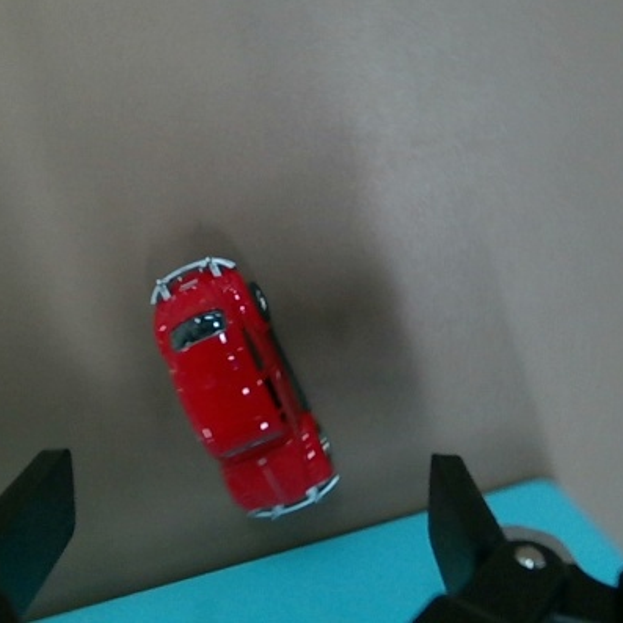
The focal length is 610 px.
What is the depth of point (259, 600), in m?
0.244
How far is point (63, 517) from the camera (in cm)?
14.4
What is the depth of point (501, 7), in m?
0.246
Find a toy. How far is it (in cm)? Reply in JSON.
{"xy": [247, 407], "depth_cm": 23.6}
